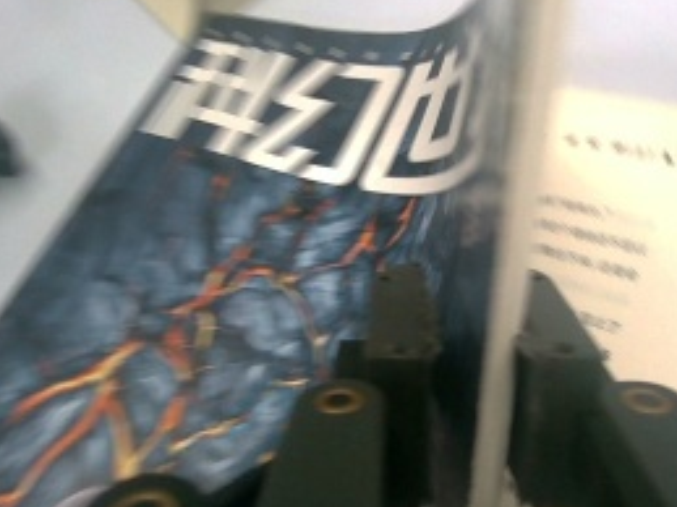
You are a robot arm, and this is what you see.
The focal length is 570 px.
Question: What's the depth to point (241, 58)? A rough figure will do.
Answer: 21 centimetres

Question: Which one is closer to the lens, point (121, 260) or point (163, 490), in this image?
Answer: point (163, 490)

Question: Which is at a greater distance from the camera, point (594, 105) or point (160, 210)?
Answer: point (160, 210)

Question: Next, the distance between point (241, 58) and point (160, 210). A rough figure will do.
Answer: 6 centimetres

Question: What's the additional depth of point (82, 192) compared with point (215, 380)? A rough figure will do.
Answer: 5 centimetres

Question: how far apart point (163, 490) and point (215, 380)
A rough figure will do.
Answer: 9 centimetres

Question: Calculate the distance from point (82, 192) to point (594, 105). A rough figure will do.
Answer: 17 centimetres

